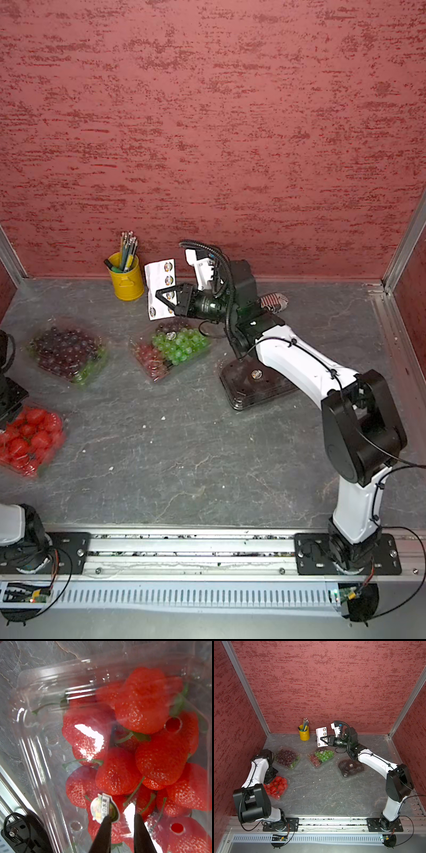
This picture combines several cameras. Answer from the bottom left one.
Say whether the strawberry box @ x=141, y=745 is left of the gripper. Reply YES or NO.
NO
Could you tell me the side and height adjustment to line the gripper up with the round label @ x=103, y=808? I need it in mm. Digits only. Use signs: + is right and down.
-13, -8
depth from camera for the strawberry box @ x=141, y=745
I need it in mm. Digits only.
112
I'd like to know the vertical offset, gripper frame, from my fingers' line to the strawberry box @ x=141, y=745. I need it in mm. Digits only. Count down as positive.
-34
